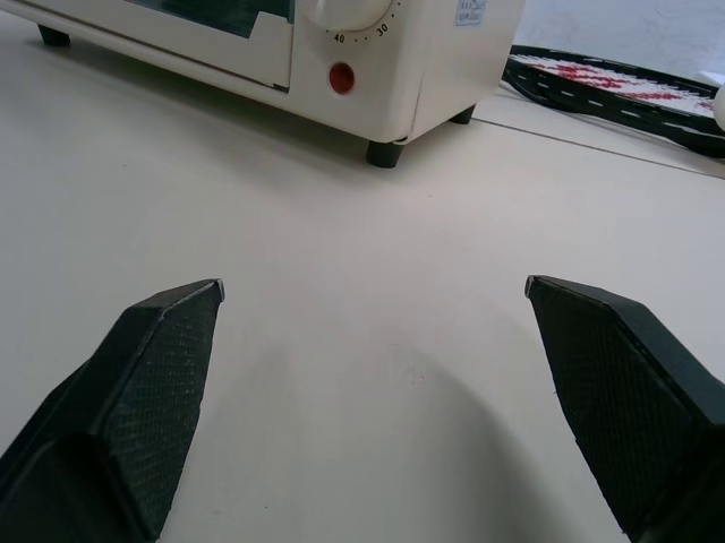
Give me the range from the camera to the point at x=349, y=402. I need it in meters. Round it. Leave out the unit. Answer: 0.11
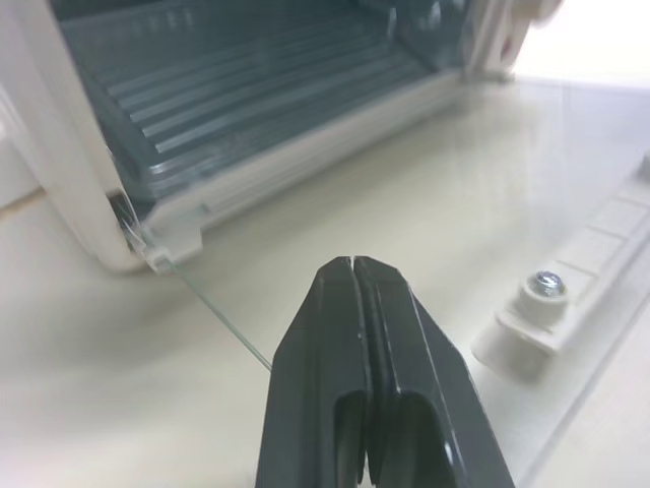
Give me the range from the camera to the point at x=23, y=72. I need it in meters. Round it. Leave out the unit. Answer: 0.12
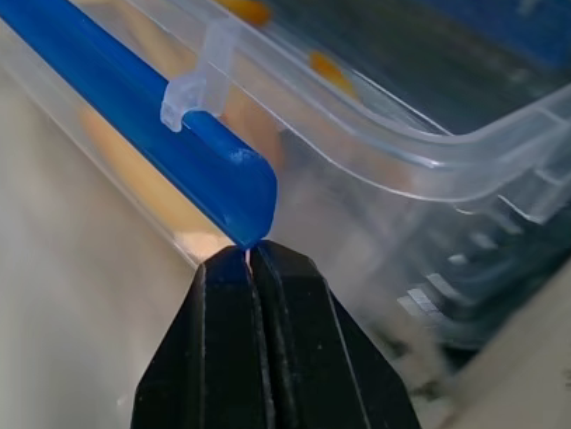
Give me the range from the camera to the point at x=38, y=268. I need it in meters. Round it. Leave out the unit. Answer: 0.17
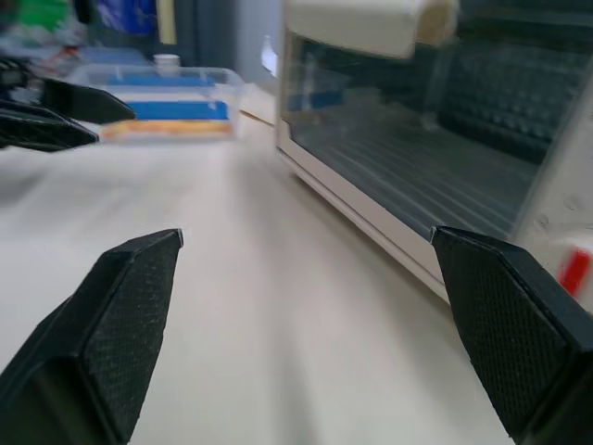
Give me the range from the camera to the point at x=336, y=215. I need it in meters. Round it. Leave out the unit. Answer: 0.33
